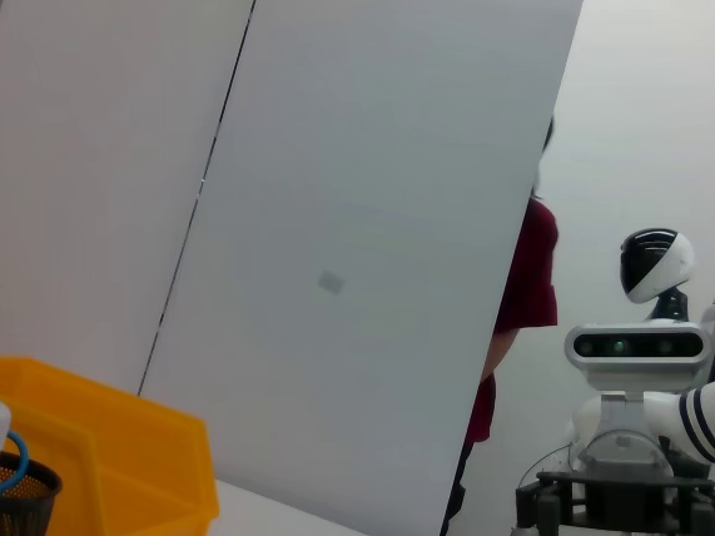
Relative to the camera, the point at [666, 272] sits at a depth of 2058 mm.
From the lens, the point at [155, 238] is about 889 mm away.
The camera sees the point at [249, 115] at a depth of 960 mm.
